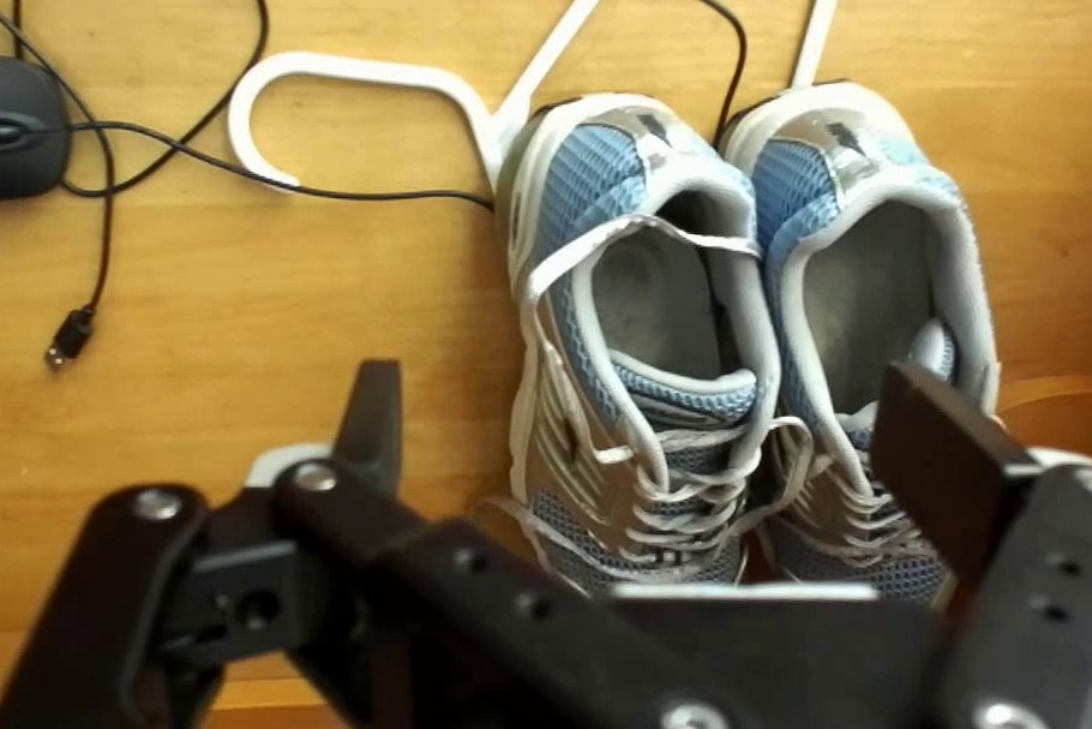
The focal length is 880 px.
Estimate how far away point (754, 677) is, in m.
0.084
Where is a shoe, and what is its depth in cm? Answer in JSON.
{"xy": [875, 282], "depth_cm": 34.4}
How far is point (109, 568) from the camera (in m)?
0.096
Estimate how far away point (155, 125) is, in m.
0.371
